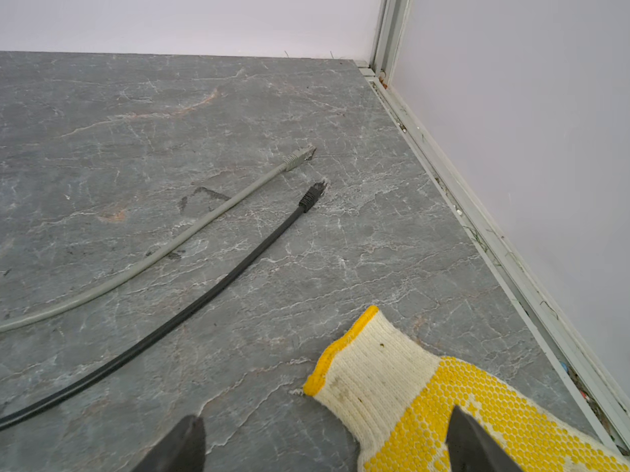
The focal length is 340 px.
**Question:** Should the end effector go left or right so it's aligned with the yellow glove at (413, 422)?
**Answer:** Going by the photo, right.

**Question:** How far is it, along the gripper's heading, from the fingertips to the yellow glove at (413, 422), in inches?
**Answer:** That'd be 2.8in.

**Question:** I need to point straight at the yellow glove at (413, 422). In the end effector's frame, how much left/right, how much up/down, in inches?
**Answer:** The gripper should go 2.1in right and 3.6in down.

